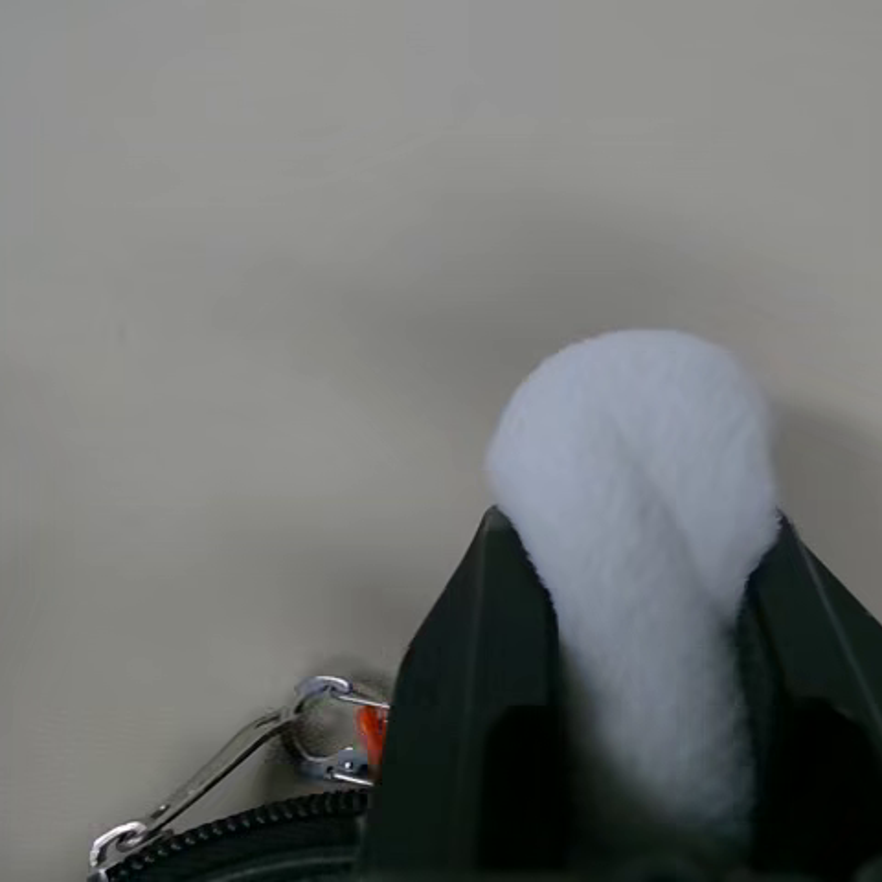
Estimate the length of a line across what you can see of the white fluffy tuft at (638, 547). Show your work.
True size: about 4.7 cm
Endpoints: (616, 332), (668, 824)
Size in the image = sqrt((668 - 616)^2 + (824 - 332)^2) = 495 px
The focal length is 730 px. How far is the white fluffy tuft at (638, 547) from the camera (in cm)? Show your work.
Depth = focal length * true size / size in the image = 730 * 4.7 / 495 = 6.9 cm
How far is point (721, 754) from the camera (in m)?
0.06
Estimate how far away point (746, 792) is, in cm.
6.1
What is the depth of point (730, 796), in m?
0.06
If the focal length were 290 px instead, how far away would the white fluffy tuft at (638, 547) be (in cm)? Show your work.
Depth = focal length * true size / size in the image = 290 * 4.7 / 495 = 2.8 cm
